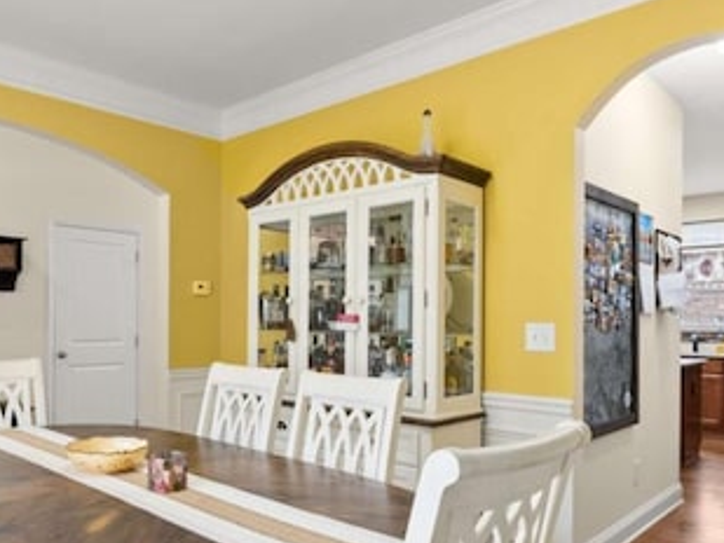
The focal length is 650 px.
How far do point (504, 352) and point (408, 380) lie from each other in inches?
18.1

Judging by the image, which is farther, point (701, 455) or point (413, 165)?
point (701, 455)

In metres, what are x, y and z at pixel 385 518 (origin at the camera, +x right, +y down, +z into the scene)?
(0.05, 0.57, 1.48)

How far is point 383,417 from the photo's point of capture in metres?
2.16

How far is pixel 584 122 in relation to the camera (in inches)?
118

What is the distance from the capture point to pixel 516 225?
312 centimetres

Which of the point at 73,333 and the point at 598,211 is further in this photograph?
the point at 73,333

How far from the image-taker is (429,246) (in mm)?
2977

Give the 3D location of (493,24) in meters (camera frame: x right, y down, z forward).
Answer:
(0.56, -1.10, 3.20)

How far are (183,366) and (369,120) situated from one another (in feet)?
6.13

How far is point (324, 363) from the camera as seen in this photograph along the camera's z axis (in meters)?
3.39

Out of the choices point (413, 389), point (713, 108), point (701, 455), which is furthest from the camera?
point (701, 455)

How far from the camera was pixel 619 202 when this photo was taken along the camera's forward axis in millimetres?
3708

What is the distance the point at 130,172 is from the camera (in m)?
3.83

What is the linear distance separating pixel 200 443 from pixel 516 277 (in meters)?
1.62

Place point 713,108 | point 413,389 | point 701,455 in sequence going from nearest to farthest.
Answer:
1. point 413,389
2. point 713,108
3. point 701,455

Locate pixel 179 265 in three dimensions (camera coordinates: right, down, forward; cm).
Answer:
(-118, -3, 407)

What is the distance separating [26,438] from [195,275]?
6.75 feet

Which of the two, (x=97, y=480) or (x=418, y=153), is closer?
(x=97, y=480)

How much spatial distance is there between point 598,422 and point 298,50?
7.79ft

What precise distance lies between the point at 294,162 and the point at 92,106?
123cm

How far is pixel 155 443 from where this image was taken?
226cm

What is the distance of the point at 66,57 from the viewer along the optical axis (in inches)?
132
